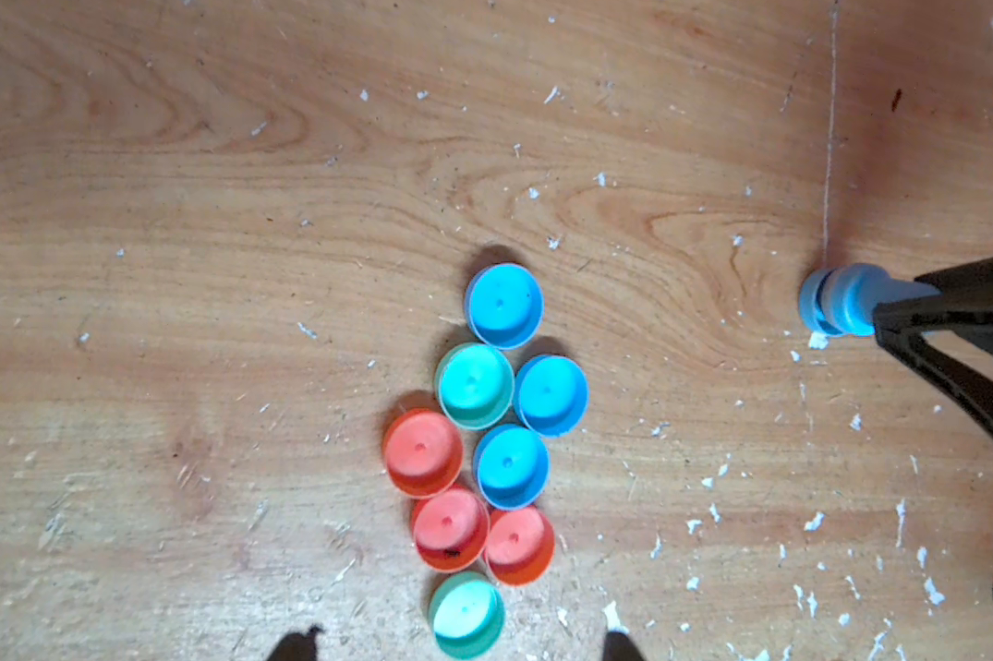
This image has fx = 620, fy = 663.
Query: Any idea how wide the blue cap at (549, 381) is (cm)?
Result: 2.7 cm
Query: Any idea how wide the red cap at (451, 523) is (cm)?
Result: 2.6 cm
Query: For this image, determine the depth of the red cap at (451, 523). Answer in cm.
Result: Depth: 21.2 cm.
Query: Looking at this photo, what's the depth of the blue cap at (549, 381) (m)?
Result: Looks like 0.218 m.
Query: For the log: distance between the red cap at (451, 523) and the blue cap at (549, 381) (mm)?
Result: The distance is about 57 mm.
